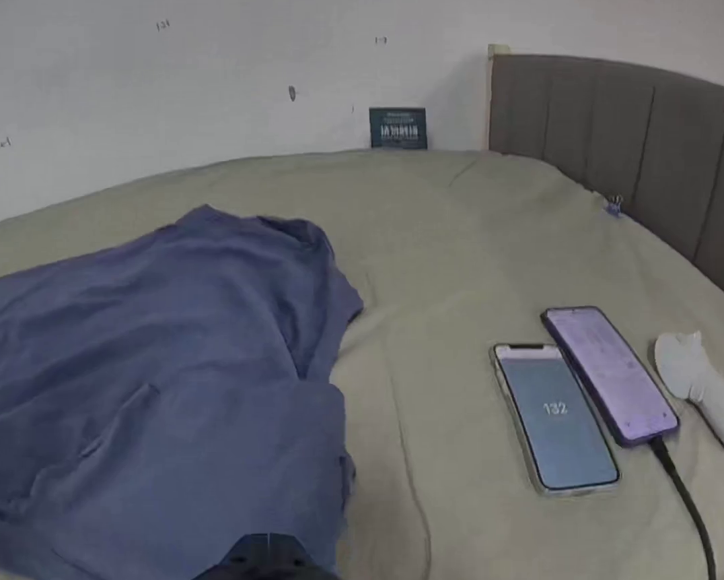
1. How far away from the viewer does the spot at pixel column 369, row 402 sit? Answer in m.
0.269 meters.
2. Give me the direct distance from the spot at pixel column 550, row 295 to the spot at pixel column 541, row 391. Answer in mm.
149 millimeters.
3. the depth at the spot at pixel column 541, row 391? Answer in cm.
28.1 centimeters.
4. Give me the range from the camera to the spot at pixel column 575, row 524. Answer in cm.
18.7 centimeters.
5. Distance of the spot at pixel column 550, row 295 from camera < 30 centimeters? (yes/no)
No.
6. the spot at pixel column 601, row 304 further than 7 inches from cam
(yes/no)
Yes.
